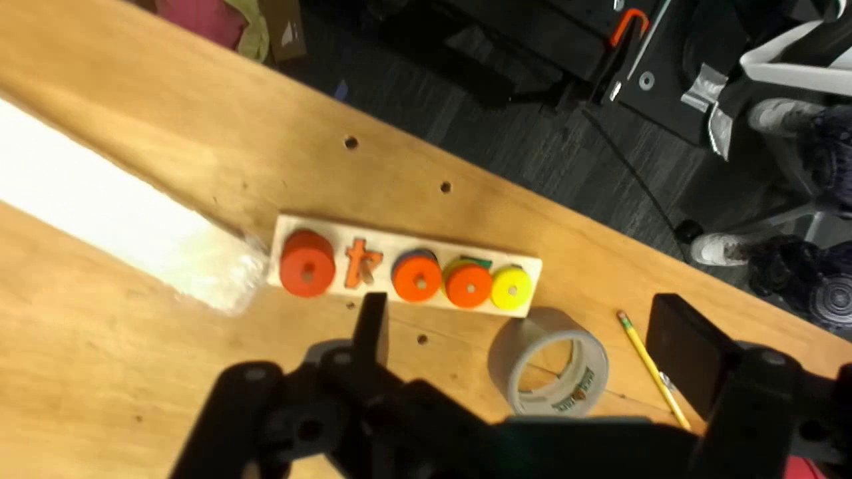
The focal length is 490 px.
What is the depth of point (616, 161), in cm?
144.7
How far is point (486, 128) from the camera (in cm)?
131.0
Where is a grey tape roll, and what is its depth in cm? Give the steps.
Location: (566, 398)
Opposite edges: (488, 359), (607, 364)
Span in pixels = sqrt((607 - 488)^2 + (364 - 359)^2) = 119 px
Actual span: about 9.9 cm
Distance = focal length * actual span / span in pixels = 490 * 9.9 / 119 = 40.8 cm
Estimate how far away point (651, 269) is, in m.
0.449
